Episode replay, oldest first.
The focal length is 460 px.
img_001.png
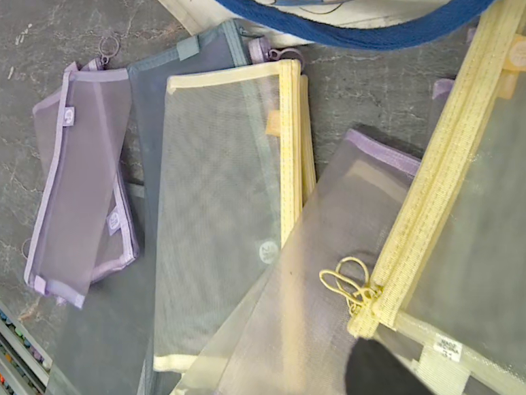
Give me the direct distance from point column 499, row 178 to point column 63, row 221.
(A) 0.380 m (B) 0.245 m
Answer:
A
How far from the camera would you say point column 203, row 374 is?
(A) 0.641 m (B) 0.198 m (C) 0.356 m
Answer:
C
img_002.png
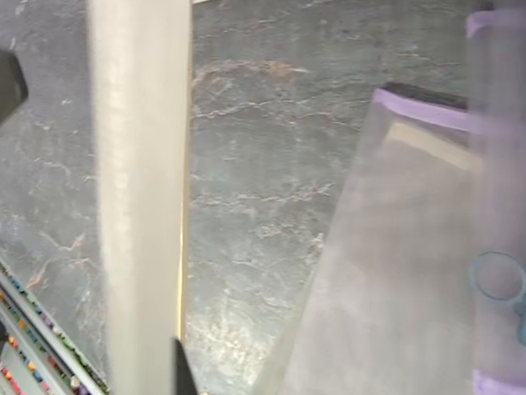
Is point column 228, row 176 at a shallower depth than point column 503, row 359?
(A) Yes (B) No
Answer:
B
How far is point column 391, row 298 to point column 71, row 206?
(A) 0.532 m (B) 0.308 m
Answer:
B
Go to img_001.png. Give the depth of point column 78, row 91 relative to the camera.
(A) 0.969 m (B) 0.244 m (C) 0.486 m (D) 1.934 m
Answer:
C
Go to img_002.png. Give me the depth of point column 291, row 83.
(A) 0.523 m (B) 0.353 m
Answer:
B
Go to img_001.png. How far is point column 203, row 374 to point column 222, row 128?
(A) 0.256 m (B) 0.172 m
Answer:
B
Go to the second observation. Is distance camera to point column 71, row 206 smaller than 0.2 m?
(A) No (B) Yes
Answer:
A
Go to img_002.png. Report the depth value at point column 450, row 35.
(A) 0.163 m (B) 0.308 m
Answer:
B
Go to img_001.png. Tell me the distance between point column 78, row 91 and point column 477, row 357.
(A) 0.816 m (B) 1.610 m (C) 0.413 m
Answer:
C
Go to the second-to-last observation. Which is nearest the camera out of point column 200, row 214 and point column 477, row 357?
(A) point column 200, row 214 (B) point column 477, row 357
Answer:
B
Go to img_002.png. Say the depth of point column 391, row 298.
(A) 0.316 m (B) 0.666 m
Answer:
A
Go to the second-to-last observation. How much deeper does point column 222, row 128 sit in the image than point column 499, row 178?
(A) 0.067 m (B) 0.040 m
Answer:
A
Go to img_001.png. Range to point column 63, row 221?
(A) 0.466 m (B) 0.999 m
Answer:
A
